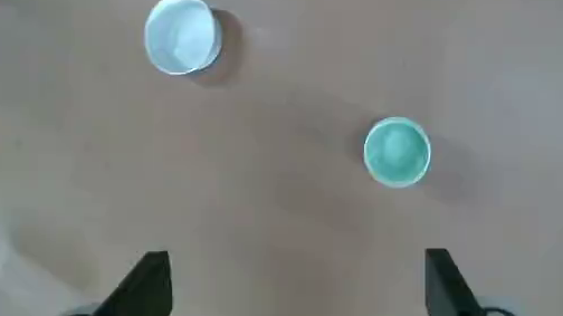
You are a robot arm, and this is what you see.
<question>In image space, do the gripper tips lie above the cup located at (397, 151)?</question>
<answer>no</answer>
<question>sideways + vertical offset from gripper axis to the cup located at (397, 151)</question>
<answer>right: 0.100 metres, then down: 0.056 metres</answer>
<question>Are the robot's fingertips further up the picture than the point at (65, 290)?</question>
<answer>yes</answer>
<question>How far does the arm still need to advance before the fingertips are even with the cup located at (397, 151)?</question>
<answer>~0.399 metres</answer>
